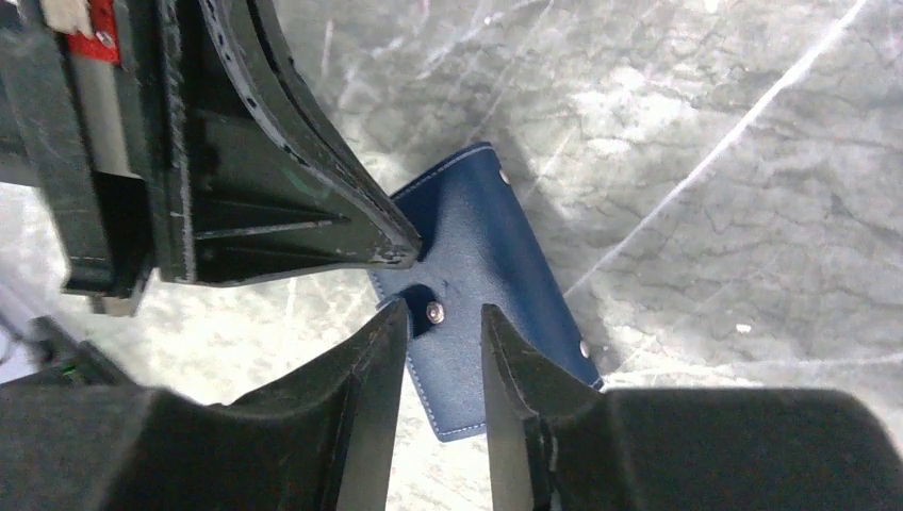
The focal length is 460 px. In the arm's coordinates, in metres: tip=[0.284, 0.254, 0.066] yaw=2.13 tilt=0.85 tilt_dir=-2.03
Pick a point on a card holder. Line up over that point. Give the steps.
Card holder: pixel (480, 265)
Where the gripper would land: (492, 287)
Error right in the image ≈ -0.006 m
Error up in the image ≈ 0.008 m
Image right, in the arm's axes = (cos(yaw), sin(yaw)) = (cos(2.13), sin(2.13)) = (-0.531, 0.848)
Image up, in the arm's axes = (-sin(yaw), cos(yaw)) = (-0.848, -0.531)
Move = error right × image right + error up × image up = -0.006 × (-0.531, 0.848) + 0.008 × (-0.848, -0.531) = (-0.004, -0.009) m
Target = tip + move = (0.284, 0.254) + (-0.004, -0.009) = (0.280, 0.245) m
Distance to move = √((-0.004)² + (-0.009)²) = 0.010 m
Lined up to begin with (within 0.02 m)? 0.010 < 0.02, so yes
